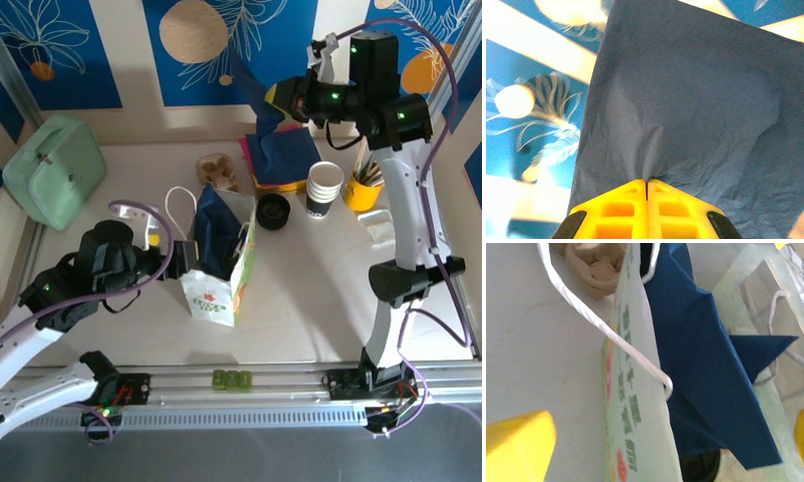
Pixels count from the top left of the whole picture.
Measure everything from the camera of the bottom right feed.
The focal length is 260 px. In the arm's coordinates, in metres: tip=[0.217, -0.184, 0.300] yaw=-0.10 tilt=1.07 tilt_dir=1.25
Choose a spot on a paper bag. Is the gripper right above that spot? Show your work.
Paper bag: pixel (632, 393)
Spot straight below the gripper: (587, 476)
Gap right in the image ≈ 0.000 m
Gap up in the image ≈ 0.034 m
Image right, in the arm's axes = (cos(yaw), sin(yaw)) = (cos(-0.10), sin(-0.10)) = (0.995, -0.100)
Image up, in the arm's axes = (-sin(yaw), cos(yaw)) = (0.100, 0.995)
Move = gap right × image right + gap up × image up = 0.000 × (0.995, -0.100) + 0.034 × (0.100, 0.995) = (0.003, 0.034) m
Target = tip + move = (0.217, -0.184) + (0.003, 0.034) = (0.220, -0.150) m
Length of the move = √(0.003² + 0.034²) = 0.034 m
Lined up (within 0.02 m)? 0.034 ≥ 0.02, so no
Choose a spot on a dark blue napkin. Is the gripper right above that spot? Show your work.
Dark blue napkin: pixel (709, 346)
Spot straight below the gripper: (587, 476)
Gap right in the image ≈ 0.036 m
Gap up in the image ≈ 0.054 m
Image right, in the arm's axes = (cos(yaw), sin(yaw)) = (cos(-0.10), sin(-0.10)) = (0.995, -0.100)
Image up, in the arm's axes = (-sin(yaw), cos(yaw)) = (0.100, 0.995)
Move = gap right × image right + gap up × image up = 0.036 × (0.995, -0.100) + 0.054 × (0.100, 0.995) = (0.041, 0.050) m
Target = tip + move = (0.217, -0.184) + (0.041, 0.050) = (0.258, -0.134) m
Length of the move = √(0.041² + 0.050²) = 0.065 m
Lined up (within 0.02 m)? 0.065 ≥ 0.02, so no
